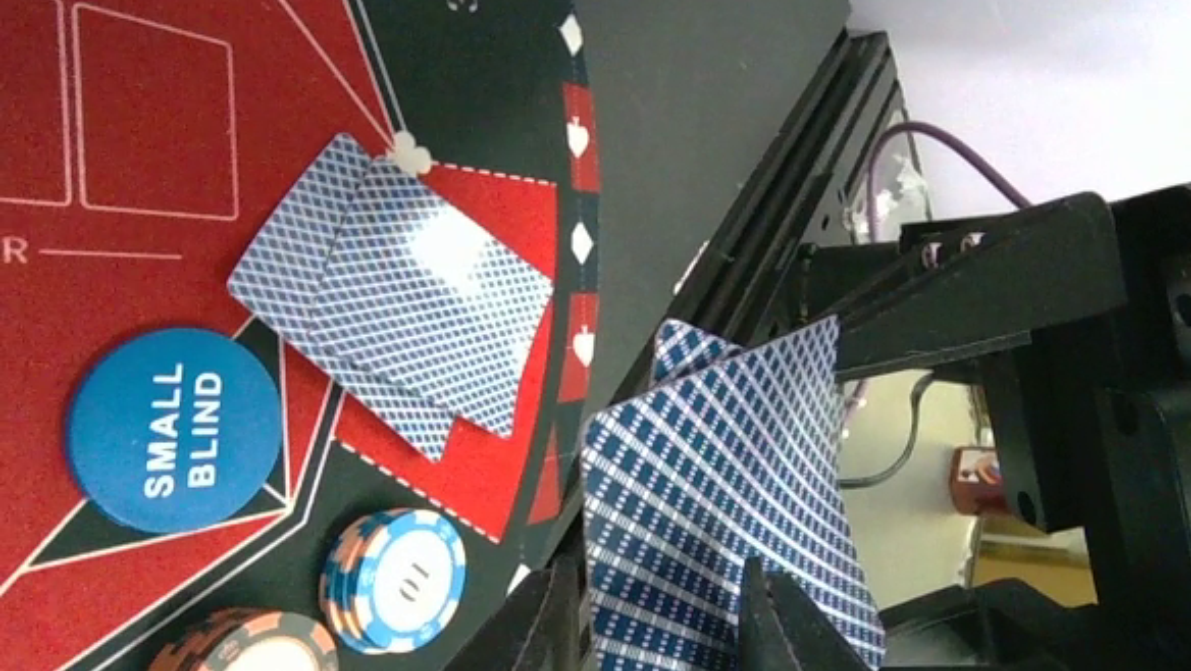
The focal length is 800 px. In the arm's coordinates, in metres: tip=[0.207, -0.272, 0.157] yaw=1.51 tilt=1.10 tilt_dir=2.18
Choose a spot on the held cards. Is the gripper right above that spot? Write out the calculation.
Held cards: pixel (714, 512)
Where the gripper would land: (660, 610)
Error right in the image: about 0.009 m
Error up in the image: about 0.012 m
Image right, in the arm's axes = (cos(yaw), sin(yaw)) = (cos(1.51), sin(1.51)) = (0.061, 0.998)
Image up, in the arm's axes = (-sin(yaw), cos(yaw)) = (-0.998, 0.061)
Move = error right * image right + error up * image up = 0.009 * (0.061, 0.998) + 0.012 * (-0.998, 0.061) = (-0.011, 0.010) m
New position = tip + move = (0.207, -0.272) + (-0.011, 0.010) = (0.196, -0.262) m
Distance to move = sqrt((-0.011)^2 + 0.010^2) = 0.015 m
Lined up (within 0.02 m)? 0.015 < 0.02, so yes
